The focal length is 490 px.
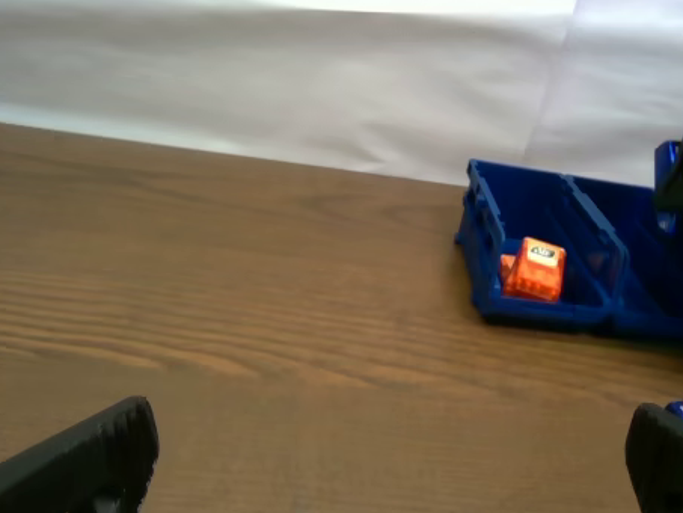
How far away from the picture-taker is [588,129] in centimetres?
56.2

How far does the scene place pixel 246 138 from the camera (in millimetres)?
597

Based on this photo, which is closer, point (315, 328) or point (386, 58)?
point (315, 328)

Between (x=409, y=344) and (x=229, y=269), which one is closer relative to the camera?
(x=409, y=344)

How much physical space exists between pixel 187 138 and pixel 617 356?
515 millimetres

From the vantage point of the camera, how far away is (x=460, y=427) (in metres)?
0.30

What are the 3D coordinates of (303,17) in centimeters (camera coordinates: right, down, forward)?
(-3.9, -25.3, 51.7)

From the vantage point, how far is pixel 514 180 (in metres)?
0.47

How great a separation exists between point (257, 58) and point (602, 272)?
16.36 inches

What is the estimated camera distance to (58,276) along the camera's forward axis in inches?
15.17

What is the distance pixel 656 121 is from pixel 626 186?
152 millimetres

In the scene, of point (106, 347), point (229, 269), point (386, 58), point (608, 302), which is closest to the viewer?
point (106, 347)

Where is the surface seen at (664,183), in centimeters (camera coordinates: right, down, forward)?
(25.1, -5.7, 35.8)

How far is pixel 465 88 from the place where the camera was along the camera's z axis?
543 millimetres

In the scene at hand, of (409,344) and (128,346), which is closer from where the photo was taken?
(128,346)

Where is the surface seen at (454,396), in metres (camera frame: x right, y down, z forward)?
(0.076, 0.093, 0.323)

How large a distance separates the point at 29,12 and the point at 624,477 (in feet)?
2.23

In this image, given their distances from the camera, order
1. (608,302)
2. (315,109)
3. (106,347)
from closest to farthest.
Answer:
(106,347)
(608,302)
(315,109)

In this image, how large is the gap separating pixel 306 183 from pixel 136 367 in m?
0.31

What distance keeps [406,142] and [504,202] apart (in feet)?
0.51

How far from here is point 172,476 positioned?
0.855ft

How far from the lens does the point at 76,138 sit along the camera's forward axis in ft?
1.96

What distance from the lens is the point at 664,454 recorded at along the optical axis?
0.07 meters
